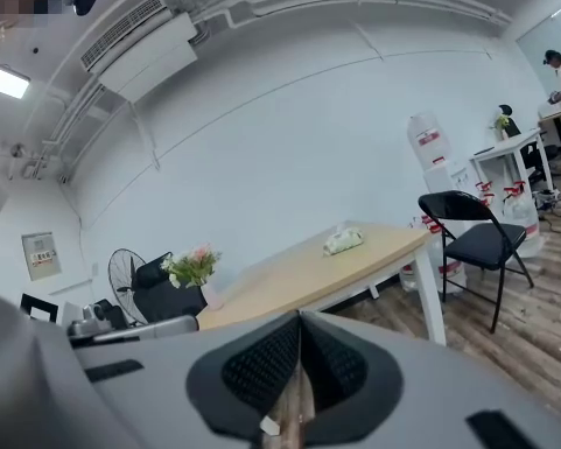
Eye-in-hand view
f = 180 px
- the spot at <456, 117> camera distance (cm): 113.4
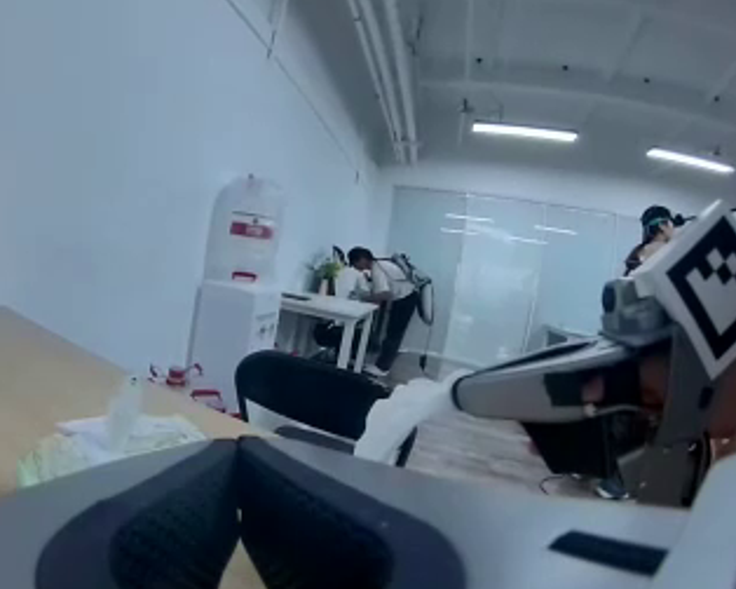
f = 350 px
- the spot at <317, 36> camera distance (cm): 223.3
